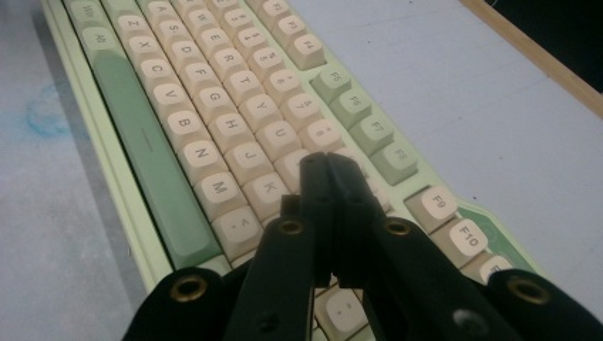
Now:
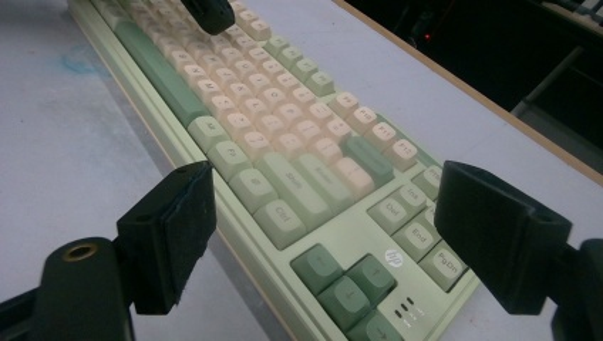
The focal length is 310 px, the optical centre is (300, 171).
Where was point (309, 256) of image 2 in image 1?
out of view
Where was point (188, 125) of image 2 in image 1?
hidden
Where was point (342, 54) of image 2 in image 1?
[421, 59]
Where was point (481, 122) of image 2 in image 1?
out of view
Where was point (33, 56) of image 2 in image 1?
out of view
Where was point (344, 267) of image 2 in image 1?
out of view
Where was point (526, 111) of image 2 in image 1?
out of view
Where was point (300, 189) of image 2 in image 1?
out of view
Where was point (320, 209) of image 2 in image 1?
out of view
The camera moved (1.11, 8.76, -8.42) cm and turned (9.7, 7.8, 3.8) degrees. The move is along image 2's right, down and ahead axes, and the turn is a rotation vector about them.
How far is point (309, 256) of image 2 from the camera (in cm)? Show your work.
Same point in image 1: out of view, so can't triangulate
Depth by eye ≈ 14.2 cm
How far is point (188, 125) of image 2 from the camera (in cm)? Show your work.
Same point in image 1: hidden, so can't triangulate
Depth by eye ≈ 18.3 cm
